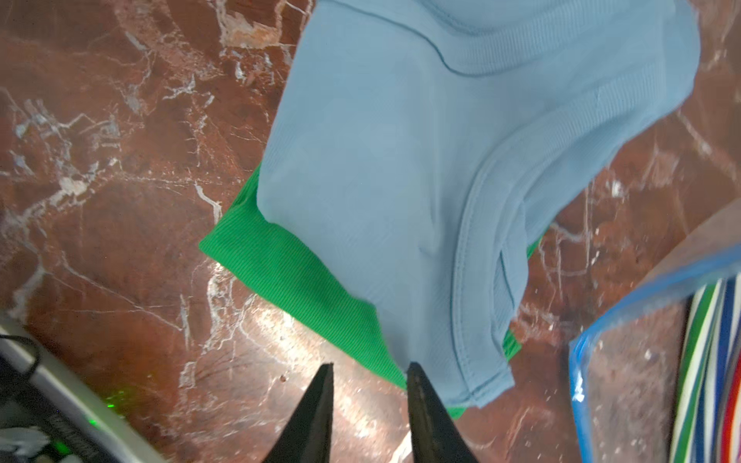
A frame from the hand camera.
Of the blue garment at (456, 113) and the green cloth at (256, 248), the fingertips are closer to the green cloth.
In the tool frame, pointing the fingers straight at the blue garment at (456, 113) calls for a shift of 4.7 cm right and 7.7 cm up.
